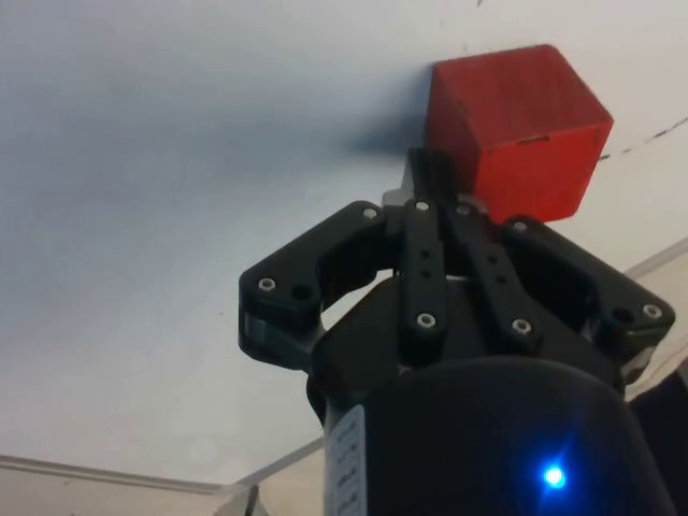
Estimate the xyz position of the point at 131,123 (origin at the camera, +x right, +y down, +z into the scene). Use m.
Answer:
(-0.078, -0.054, 0.241)

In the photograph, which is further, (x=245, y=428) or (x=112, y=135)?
(x=245, y=428)

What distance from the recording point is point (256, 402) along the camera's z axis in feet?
1.489

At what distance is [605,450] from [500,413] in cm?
1.8

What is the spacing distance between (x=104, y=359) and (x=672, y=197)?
1.077 feet

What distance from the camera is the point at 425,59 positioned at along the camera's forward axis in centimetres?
25.1

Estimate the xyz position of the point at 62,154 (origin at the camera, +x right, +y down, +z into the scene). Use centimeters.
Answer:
(-10.5, -4.3, 24.5)

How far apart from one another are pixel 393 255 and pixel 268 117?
3.58 inches

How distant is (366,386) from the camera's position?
0.437 ft

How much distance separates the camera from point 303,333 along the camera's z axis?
0.163 meters

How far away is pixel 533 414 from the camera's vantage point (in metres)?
0.113

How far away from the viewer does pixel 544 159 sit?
22.5cm

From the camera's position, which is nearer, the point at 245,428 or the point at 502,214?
the point at 502,214

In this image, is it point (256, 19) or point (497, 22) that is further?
point (497, 22)

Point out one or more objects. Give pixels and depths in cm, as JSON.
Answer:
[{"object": "cube", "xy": [514, 127], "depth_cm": 22.0}]

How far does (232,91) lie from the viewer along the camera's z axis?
0.791 feet

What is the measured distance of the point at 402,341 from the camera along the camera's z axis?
14.4 cm

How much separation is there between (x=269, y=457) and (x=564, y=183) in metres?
0.386
